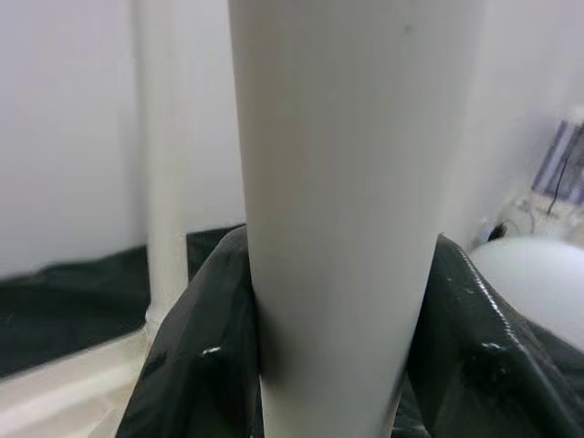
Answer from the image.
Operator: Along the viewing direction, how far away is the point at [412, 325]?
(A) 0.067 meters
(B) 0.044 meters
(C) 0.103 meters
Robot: A
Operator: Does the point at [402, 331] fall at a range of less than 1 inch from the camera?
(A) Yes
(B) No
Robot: B
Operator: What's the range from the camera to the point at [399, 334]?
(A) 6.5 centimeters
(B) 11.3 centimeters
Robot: A
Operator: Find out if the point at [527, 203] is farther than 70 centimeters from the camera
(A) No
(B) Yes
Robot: B
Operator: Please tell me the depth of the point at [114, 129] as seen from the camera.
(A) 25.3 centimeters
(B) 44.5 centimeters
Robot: B
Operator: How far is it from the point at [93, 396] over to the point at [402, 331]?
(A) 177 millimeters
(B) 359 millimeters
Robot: B
